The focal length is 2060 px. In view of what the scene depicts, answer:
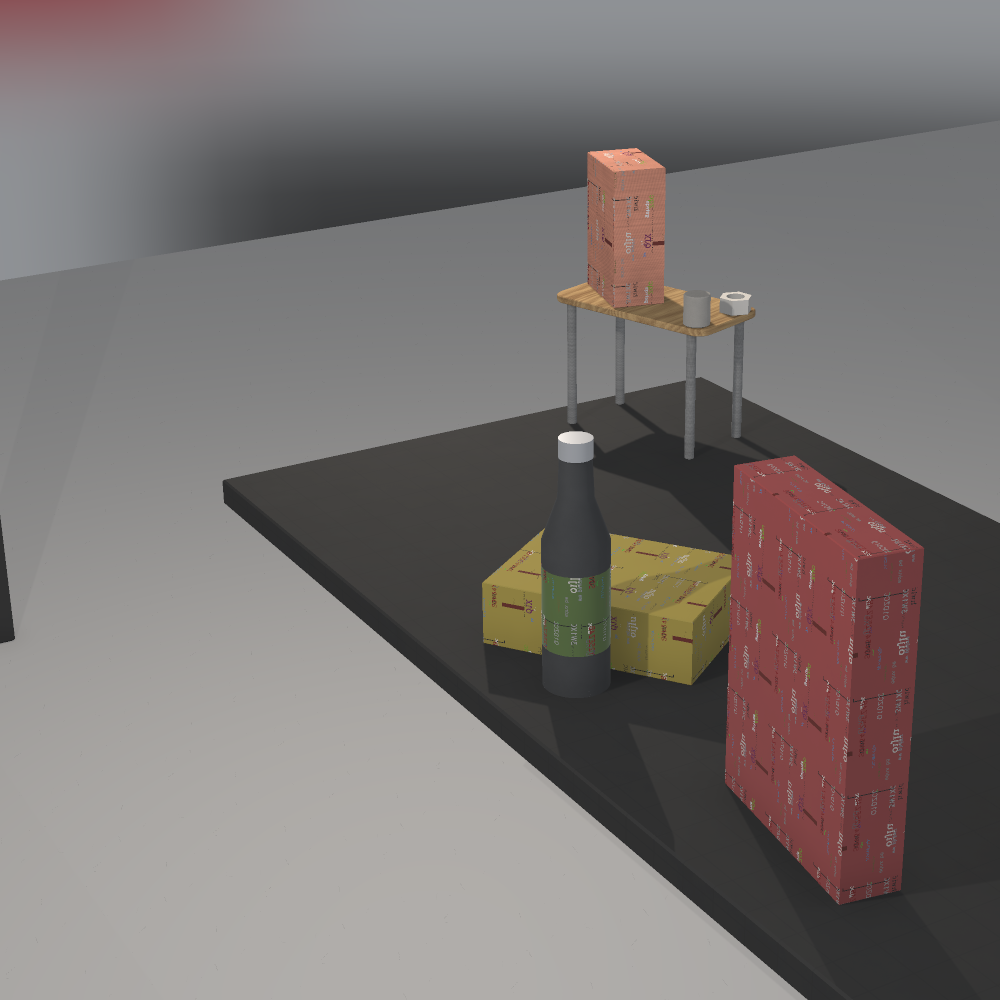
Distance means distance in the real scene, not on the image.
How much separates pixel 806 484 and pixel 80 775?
212.3cm

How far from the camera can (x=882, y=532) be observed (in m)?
1.427

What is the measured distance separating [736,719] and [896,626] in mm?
230

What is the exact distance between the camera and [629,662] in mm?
1829

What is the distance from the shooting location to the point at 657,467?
2.284 metres

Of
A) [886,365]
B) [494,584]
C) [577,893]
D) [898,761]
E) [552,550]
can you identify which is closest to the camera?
[898,761]

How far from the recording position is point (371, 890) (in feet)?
9.998

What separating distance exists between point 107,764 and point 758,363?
7.745 ft

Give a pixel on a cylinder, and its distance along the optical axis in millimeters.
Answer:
(696, 309), 2232 millimeters

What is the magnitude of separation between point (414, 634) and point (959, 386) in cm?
336.3

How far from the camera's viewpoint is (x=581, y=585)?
5.742 feet

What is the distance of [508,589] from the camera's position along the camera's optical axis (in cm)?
185.8

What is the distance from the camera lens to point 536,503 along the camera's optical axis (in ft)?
7.203

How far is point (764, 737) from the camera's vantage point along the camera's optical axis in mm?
1571

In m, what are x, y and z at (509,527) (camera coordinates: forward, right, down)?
(2.138, 0.010, 0.029)

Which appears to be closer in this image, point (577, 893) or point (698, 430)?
point (698, 430)

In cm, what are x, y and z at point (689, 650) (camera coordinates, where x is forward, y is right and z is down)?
(179.7, 16.5, 13.1)

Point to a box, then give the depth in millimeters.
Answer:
[646, 606], 1816 millimeters

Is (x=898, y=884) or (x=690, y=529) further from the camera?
(x=690, y=529)
